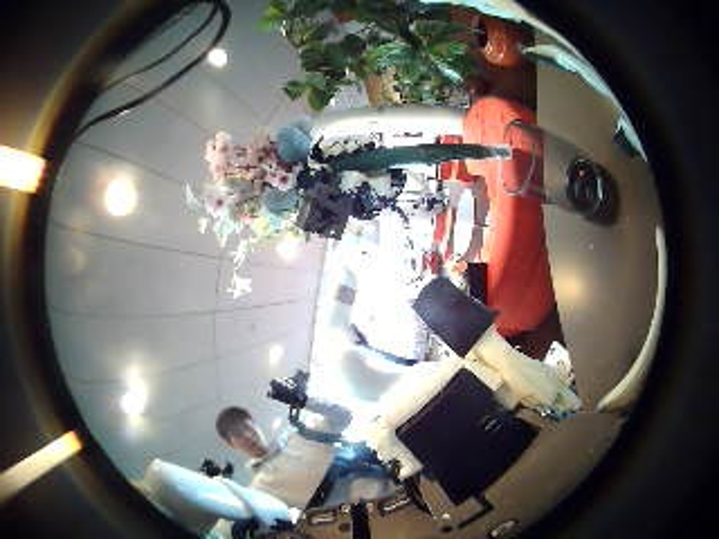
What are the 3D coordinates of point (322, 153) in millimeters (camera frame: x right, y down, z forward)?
(-53, -194, 260)

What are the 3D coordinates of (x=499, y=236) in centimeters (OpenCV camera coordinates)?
(83.3, -16.2, 76.3)

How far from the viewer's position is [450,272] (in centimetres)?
111.5

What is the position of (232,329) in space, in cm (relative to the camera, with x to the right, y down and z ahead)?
(-148.6, 78.5, 173.9)

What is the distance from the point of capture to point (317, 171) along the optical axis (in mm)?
242

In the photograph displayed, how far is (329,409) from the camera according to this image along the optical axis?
559 millimetres

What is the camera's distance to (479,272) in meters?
0.916

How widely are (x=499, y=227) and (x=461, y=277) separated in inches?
15.87

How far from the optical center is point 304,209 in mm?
210

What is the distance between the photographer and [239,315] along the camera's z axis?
1.844 meters

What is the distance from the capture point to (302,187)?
242 mm

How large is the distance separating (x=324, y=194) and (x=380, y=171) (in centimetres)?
11.5

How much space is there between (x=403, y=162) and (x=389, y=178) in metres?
0.045

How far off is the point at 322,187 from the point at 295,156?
74 millimetres

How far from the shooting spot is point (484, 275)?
0.901 metres

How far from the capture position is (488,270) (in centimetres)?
87.6
